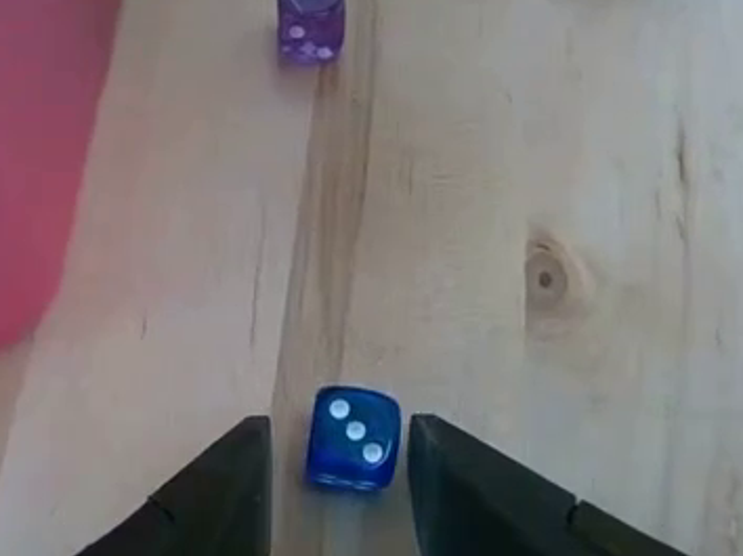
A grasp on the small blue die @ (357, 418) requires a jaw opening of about 0.5 in.
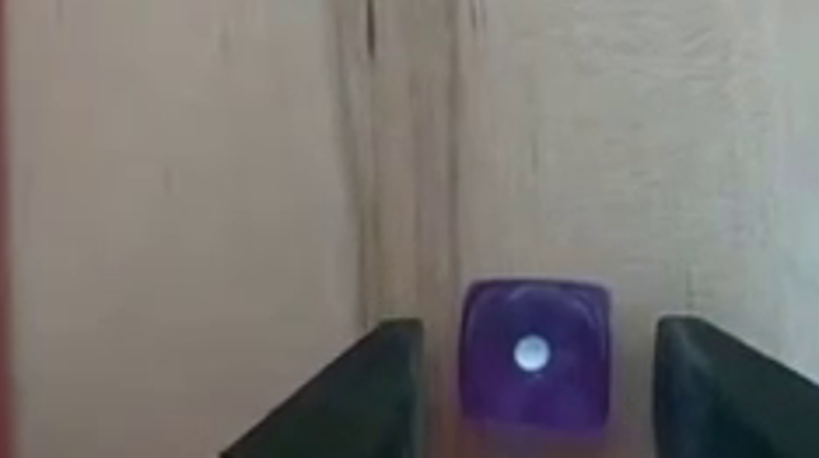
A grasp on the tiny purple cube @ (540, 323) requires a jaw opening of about 0.6 in.
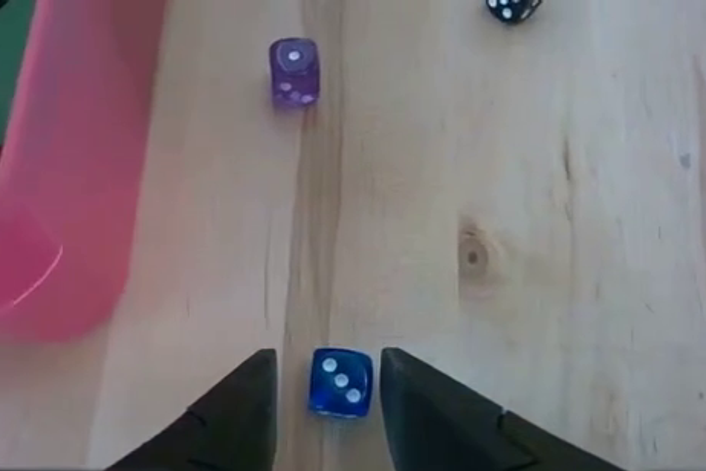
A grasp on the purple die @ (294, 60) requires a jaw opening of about 0.5 in.
